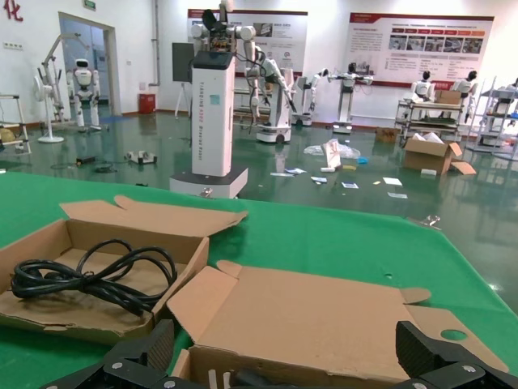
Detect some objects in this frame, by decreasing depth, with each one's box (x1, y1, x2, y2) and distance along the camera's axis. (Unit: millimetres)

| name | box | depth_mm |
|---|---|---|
| red box | [138, 93, 155, 114] | 6843 |
| white humanoid robot | [293, 68, 329, 126] | 6526 |
| white humanoid robot | [328, 62, 373, 134] | 6353 |
| red and white poster | [188, 9, 308, 75] | 6304 |
| red and white poster | [346, 13, 494, 89] | 5981 |
| white humanoid robot | [66, 59, 101, 130] | 5518 |
| white humanoid robot | [404, 71, 435, 118] | 5450 |
| open brown cardboard box | [435, 91, 461, 105] | 5387 |
| white humanoid robot | [450, 71, 478, 123] | 5269 |
| white humanoid robot | [246, 47, 296, 143] | 5145 |
| white standing fan | [33, 76, 64, 143] | 5052 |
| clear plastic bag | [304, 143, 361, 159] | 4701 |
| open brown cardboard box | [403, 139, 476, 175] | 4289 |
| white paper sheet | [383, 177, 402, 186] | 3745 |
| white humanoid robot | [170, 0, 256, 199] | 2690 |
| open brown cardboard box | [0, 196, 247, 344] | 522 |
| coiled black cable | [11, 239, 177, 316] | 384 |
| open brown cardboard box | [167, 261, 507, 389] | 345 |

